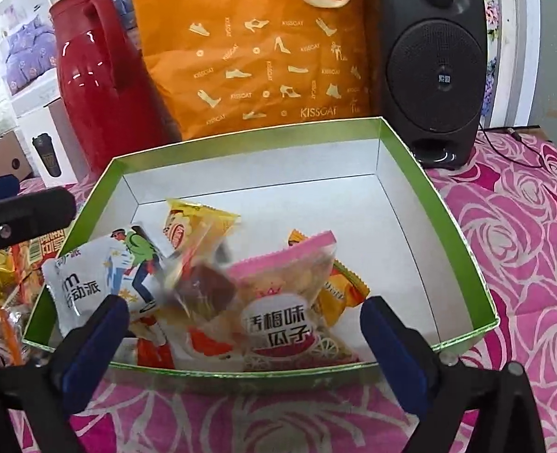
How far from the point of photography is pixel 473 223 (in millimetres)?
228

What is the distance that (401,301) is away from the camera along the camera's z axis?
0.192m

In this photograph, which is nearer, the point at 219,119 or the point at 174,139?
the point at 219,119

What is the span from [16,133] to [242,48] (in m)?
0.567

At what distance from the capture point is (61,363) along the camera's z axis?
0.056 metres

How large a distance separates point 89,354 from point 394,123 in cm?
29.2

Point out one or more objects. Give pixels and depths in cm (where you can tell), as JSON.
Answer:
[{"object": "pink-topped packet", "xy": [283, 295], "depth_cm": 13.8}, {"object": "rose-patterned cloth", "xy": [533, 249]}, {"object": "white packet", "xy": [89, 286], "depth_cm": 14.5}, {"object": "shallow box", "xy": [256, 129]}, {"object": "yellow packet", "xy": [196, 225], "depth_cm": 21.0}]

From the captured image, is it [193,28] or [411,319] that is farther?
[193,28]

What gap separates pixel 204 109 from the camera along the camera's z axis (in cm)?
29.8

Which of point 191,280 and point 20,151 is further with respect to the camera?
point 20,151

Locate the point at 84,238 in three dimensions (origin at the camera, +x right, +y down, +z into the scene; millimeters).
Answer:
(-163, 12, 201)

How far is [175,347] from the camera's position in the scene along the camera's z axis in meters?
0.178

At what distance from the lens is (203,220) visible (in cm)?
21.5

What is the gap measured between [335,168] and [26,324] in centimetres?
31.8

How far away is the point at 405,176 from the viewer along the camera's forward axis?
0.216 meters

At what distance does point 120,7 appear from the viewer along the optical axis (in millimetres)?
271

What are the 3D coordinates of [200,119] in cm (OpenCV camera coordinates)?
(-8.9, -12.4, 30.3)

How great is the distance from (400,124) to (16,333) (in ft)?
1.282
